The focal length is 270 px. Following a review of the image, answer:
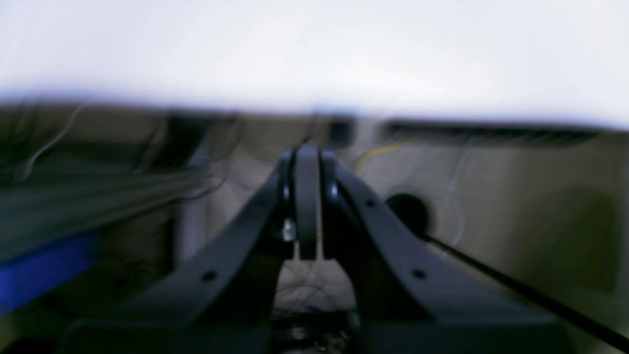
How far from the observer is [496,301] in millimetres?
50
